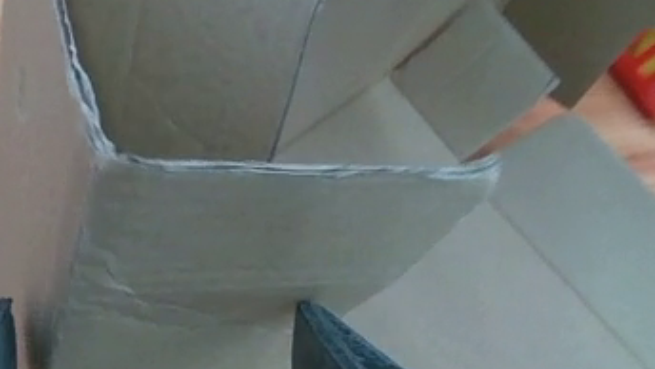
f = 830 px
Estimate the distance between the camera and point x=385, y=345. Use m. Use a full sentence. The camera sees point x=385, y=345 at a depth of 0.346 m.
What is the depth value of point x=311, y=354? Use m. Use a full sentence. From the lens, point x=311, y=354 is about 0.132 m away.
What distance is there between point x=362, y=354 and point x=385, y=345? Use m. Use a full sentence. Measured point to point, point x=362, y=354 and point x=385, y=345 are 0.231 m apart.
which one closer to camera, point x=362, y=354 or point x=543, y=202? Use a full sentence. For point x=362, y=354 versus point x=543, y=202, closer to the camera is point x=362, y=354.
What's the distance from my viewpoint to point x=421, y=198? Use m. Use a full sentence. Point x=421, y=198 appears at a camera distance of 0.132 m.
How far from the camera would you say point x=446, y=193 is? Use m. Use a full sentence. By my estimate, point x=446, y=193 is 0.134 m from the camera.
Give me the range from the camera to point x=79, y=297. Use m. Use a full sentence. From the lens, point x=79, y=297 is about 0.121 m away.
